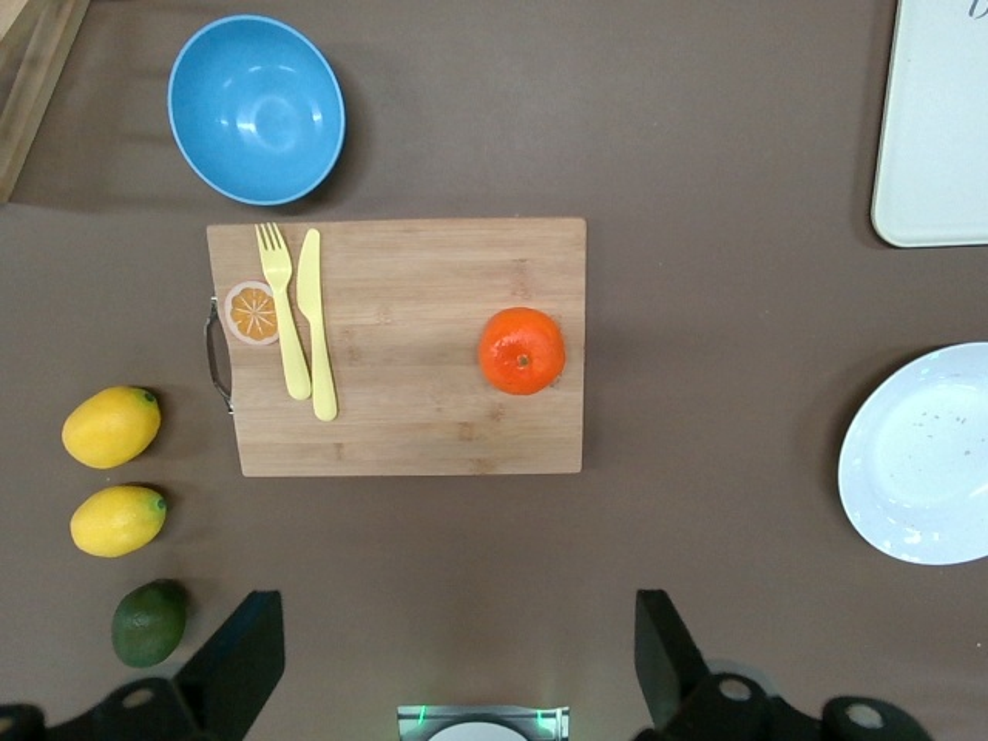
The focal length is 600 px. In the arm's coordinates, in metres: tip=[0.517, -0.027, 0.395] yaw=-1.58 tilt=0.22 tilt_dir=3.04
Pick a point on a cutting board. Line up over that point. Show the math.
Cutting board: pixel (412, 289)
Where the gripper would land: (494, 326)
Error right in the picture ≈ -0.071 m
Error up in the picture ≈ 0.026 m
Picture right, in the arm's axes = (cos(yaw), sin(yaw)) = (cos(-1.58), sin(-1.58)) = (-0.009, -1.000)
Picture up, in the arm's axes = (-sin(yaw), cos(yaw)) = (1.000, -0.009)
Move = error right × picture right + error up × picture up = -0.071 × (-0.009, -1.000) + 0.026 × (1.000, -0.009) = (0.027, 0.071) m
New position = tip + move = (0.517, -0.027) + (0.027, 0.071) = (0.544, 0.044) m
Distance to move = √(0.027² + 0.071²) = 0.076 m
Already lined up (within 0.02 m)? 0.076 ≥ 0.02, so no
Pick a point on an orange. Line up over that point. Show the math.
Orange: pixel (519, 351)
Where the gripper would land: (494, 326)
Error right in the picture ≈ 0.021 m
Error up in the picture ≈ -0.016 m
Picture right, in the arm's axes = (cos(yaw), sin(yaw)) = (cos(-1.58), sin(-1.58)) = (-0.009, -1.000)
Picture up, in the arm's axes = (-sin(yaw), cos(yaw)) = (1.000, -0.009)
Move = error right × picture right + error up × picture up = 0.021 × (-0.009, -1.000) + (-0.016) × (1.000, -0.009) = (-0.016, -0.021) m
New position = tip + move = (0.517, -0.027) + (-0.016, -0.021) = (0.501, -0.048) m
Distance to move = √((-0.016)² + (-0.021)²) = 0.026 m
Already lined up (within 0.02 m)? 0.026 ≥ 0.02, so no
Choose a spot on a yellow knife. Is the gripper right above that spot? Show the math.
Yellow knife: pixel (311, 274)
Where the gripper would land: (494, 326)
Error right in the picture ≈ -0.159 m
Error up in the picture ≈ 0.042 m
Picture right, in the arm's axes = (cos(yaw), sin(yaw)) = (cos(-1.58), sin(-1.58)) = (-0.009, -1.000)
Picture up, in the arm's axes = (-sin(yaw), cos(yaw)) = (1.000, -0.009)
Move = error right × picture right + error up × picture up = -0.159 × (-0.009, -1.000) + 0.042 × (1.000, -0.009) = (0.043, 0.159) m
New position = tip + move = (0.517, -0.027) + (0.043, 0.159) = (0.560, 0.132) m
Distance to move = √(0.043² + 0.159²) = 0.165 m
Lined up (within 0.02 m)? 0.165 ≥ 0.02, so no
